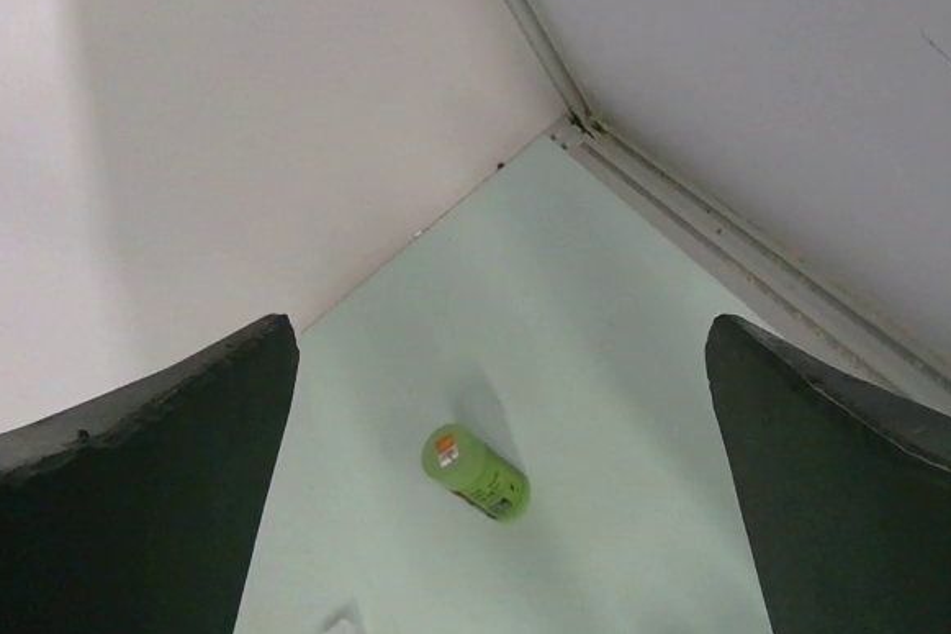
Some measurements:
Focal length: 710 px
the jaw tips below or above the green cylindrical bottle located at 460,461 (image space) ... above
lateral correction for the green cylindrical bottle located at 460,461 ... left
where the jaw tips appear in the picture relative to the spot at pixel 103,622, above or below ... above
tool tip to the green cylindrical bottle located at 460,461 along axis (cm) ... 15
